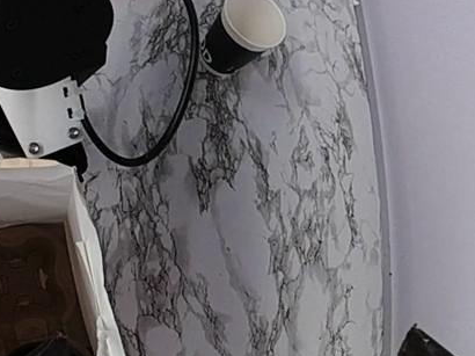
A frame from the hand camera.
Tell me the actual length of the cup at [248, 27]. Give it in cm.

11.9 centimeters

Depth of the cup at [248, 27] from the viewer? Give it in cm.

46.5 centimeters

